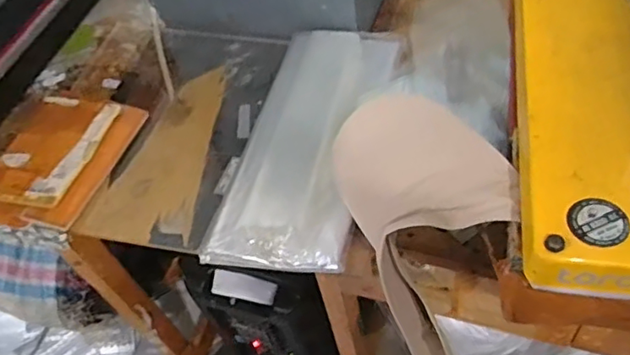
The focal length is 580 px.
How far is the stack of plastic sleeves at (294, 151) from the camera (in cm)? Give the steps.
Edge pixels: (329, 30), (268, 270)
True span ≈ 28.7 cm
Span in the image = √((329 - 268)² + (270 - 30)²) = 248 px
Distance = focal length × true span / span in the image = 580 × 28.7 / 248 = 67.1 cm
